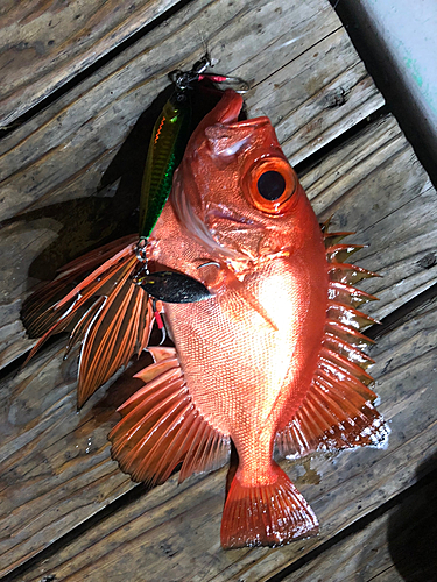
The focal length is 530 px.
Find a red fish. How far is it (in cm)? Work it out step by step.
Position in the image: (234, 334)
Edge pixels: (224, 93), (252, 544)
Size in pixels = √((252 - 224)² + (544 - 93)²) = 452 px
Physical size ≈ 30.4 cm
Distance = focal length × physical size / size in pixels = 530 × 30.4 / 452 = 35.6 cm
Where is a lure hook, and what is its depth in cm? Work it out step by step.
Position in the image: (202, 75)
Edge pixels: (170, 72), (247, 83)
Size in pixels = √((247 - 170)² + (83 - 72)²) = 78 px
Physical size ≈ 5.4 cm
Distance = focal length × physical size / size in pixels = 530 × 5.4 / 78 = 36.7 cm
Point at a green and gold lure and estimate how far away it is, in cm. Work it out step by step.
Position in the image: (163, 174)
Edge pixels: (156, 297), (203, 57)
Size in pixels = √((203 - 156)² + (297 - 57)²) = 245 px
Physical size ≈ 15.9 cm
Distance = focal length × physical size / size in pixels = 530 × 15.9 / 245 = 34.4 cm
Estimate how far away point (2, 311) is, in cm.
39.1
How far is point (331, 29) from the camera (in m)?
0.39
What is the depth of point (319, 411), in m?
0.37
